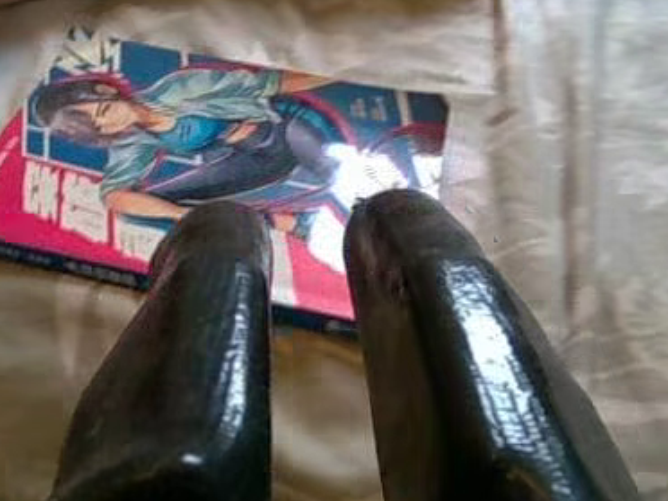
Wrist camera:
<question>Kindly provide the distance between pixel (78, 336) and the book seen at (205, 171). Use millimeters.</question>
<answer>97</answer>
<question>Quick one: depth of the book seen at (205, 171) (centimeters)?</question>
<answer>32.7</answer>
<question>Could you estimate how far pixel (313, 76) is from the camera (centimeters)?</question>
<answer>37.5</answer>
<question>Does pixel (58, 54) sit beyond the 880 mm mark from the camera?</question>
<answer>No.</answer>
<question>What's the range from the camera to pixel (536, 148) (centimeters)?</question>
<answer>38.6</answer>
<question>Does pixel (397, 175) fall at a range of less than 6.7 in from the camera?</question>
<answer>No.</answer>
